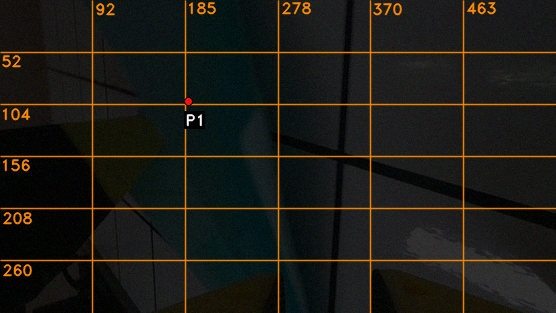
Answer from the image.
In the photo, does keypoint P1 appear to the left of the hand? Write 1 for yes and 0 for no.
1
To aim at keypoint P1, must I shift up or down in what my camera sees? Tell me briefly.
That's a move up.
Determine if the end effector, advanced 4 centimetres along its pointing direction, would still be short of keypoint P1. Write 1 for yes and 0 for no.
1
